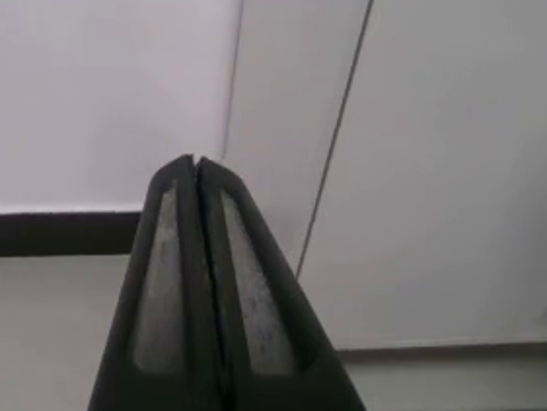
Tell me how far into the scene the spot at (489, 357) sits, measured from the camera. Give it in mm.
Around 900 mm.

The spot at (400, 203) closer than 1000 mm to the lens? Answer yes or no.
yes

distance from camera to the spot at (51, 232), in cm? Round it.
Roughly 81 cm.

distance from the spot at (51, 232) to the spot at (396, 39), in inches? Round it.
Somewhere around 21 in.

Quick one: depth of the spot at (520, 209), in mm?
About 600 mm from the camera.

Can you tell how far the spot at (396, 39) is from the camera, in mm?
I'd estimate 448 mm.

